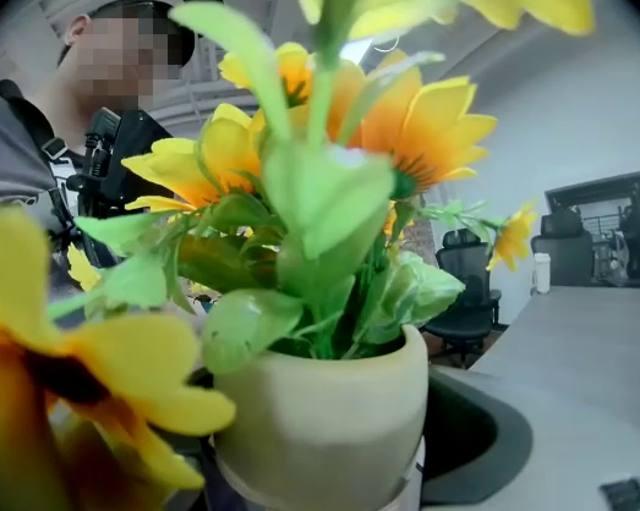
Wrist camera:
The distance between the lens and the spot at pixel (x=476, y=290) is 129 cm.
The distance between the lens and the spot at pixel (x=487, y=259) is 123 cm.
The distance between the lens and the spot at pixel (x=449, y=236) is 152 cm.
